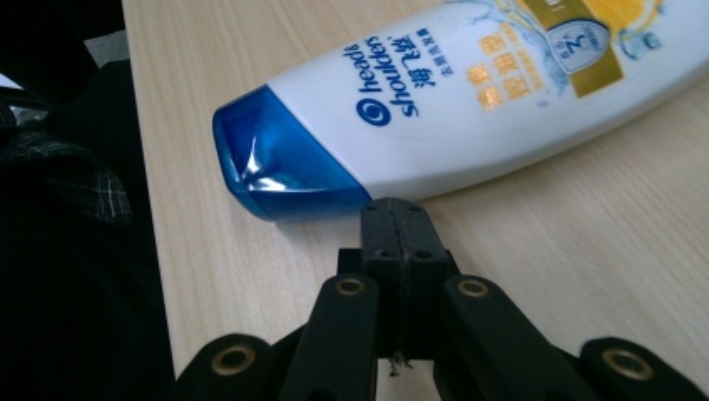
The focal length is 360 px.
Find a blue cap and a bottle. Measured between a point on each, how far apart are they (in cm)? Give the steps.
Blue cap: pixel (288, 181), depth ≈ 10.8 cm
Bottle: pixel (494, 81), depth ≈ 10.5 cm
Offset in the image plane ≈ 6.7 cm
Depth offset = 10.8 - 10.5 = 0.3 cm
Distance = √(offset in the image plane² + depth offset²) = √(6.7² + 0.3²) = 6.7 cm
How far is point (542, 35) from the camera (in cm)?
10.5
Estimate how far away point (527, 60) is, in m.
0.105
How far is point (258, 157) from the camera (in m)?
0.109
